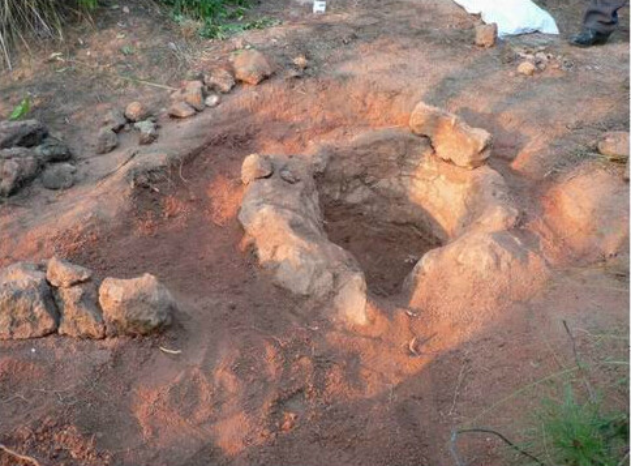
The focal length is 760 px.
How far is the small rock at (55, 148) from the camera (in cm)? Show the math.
Edges: (33, 150), (70, 150)
Physical span ≈ 19.5 cm
Apparent span = 70 − 33 = 37 px
Distance = focal length × physical span ÷ apparent span = 760 × 19.5 ÷ 37 = 400.5 cm
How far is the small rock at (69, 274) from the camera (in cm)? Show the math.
Edges: (46, 262), (91, 278)
Physical span ≈ 18.1 cm
Apparent span = √((91 − 46)² + (278 − 262)²) = 48 px
Distance = focal length × physical span ÷ apparent span = 760 × 18.1 ÷ 48 = 286.6 cm
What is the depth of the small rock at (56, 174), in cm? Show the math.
Edges: (40, 176), (76, 176)
Physical span ≈ 18.3 cm
Apparent span = 76 − 40 = 36 px
Distance = focal length × physical span ÷ apparent span = 760 × 18.3 ÷ 36 = 386.3 cm
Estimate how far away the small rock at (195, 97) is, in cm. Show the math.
Edges: (197, 80), (197, 111)
Physical span ≈ 18.1 cm
Apparent span = 111 − 80 = 31 px
Distance = focal length × physical span ÷ apparent span = 760 × 18.1 ÷ 31 = 443.7 cm
